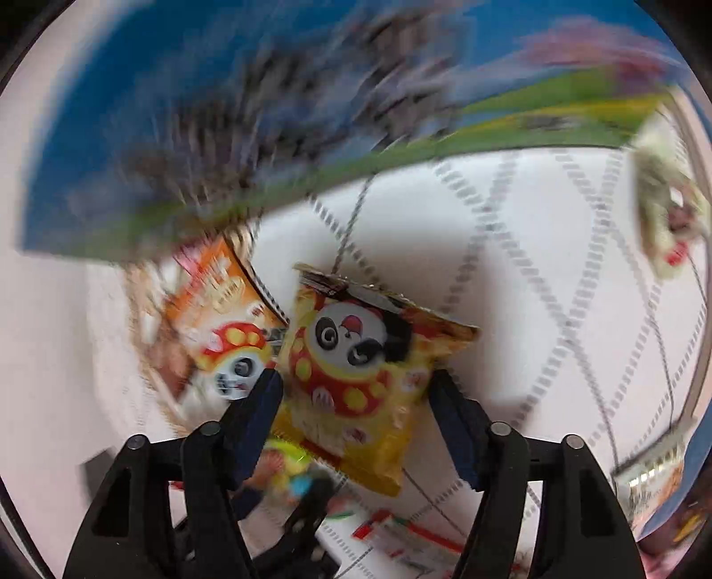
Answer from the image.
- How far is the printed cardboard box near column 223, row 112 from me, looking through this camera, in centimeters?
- 5.9 cm
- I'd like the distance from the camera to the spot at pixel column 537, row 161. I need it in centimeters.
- 10.1 cm
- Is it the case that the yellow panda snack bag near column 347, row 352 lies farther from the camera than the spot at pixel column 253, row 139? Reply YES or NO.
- YES
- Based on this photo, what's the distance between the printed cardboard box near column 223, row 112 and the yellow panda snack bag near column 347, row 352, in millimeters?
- 98 mm
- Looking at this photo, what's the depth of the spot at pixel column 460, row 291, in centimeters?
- 12.1 cm
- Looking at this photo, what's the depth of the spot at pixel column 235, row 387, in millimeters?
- 147 mm
